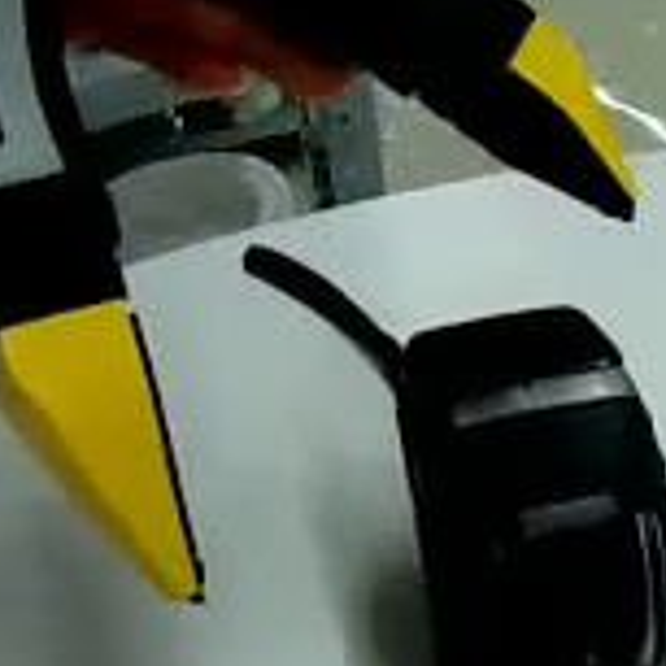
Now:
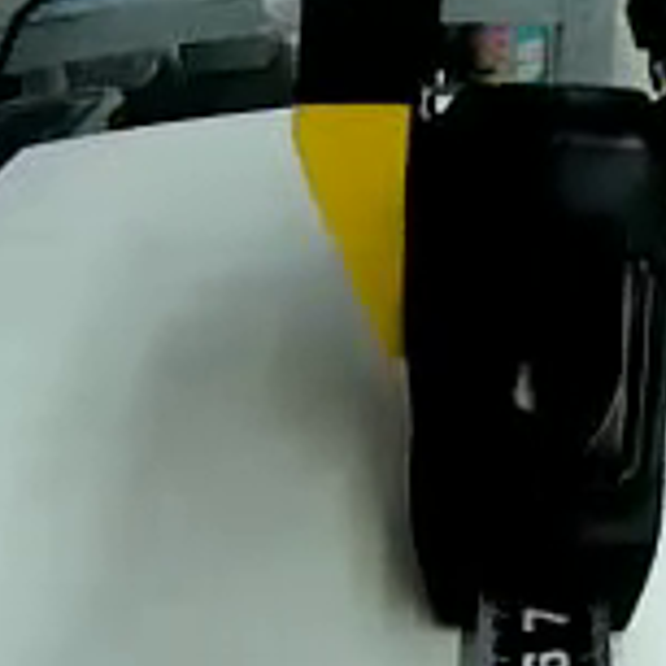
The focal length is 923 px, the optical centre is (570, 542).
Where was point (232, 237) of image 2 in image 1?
hidden
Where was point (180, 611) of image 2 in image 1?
out of view
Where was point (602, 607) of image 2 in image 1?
out of view
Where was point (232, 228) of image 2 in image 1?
hidden
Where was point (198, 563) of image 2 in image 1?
out of view
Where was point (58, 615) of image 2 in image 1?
out of view
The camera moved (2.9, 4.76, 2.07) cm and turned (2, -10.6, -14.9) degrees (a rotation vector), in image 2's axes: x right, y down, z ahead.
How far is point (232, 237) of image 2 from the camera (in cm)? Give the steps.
Same point in image 1: hidden, so can't triangulate
Estimated depth ≈ 28.8 cm
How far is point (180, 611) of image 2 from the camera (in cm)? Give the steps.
Same point in image 1: out of view, so can't triangulate
Estimated depth ≈ 17.6 cm
